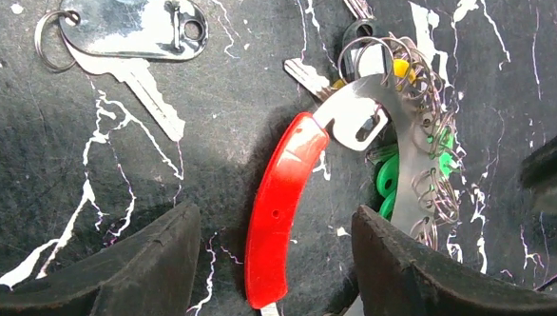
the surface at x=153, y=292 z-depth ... 0.095 meters
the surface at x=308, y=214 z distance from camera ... 0.183 meters
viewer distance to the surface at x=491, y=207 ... 0.242 meters
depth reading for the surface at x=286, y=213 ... 0.166 meters
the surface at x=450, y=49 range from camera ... 0.208 meters
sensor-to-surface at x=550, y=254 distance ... 0.279 meters
